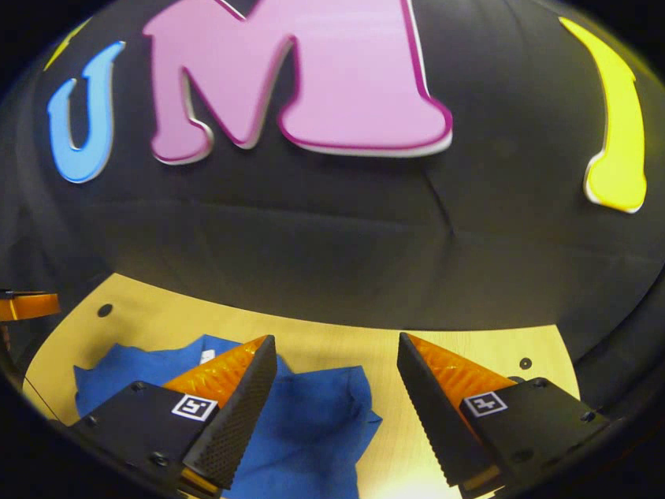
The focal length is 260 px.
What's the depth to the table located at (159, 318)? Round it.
It's about 44 cm away.

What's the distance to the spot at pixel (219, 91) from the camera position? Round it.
Approximately 20 cm.

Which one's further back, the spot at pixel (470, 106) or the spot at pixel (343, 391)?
The spot at pixel (343, 391) is deeper.

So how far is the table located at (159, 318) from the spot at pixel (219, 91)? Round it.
That's roughly 50 cm.

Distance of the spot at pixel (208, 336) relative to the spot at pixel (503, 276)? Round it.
It comes to 49 cm.

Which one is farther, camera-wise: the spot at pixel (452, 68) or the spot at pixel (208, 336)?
The spot at pixel (208, 336), it's more distant.

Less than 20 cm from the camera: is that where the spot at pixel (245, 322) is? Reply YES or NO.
NO

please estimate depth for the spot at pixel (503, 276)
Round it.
Its depth is about 29 cm.

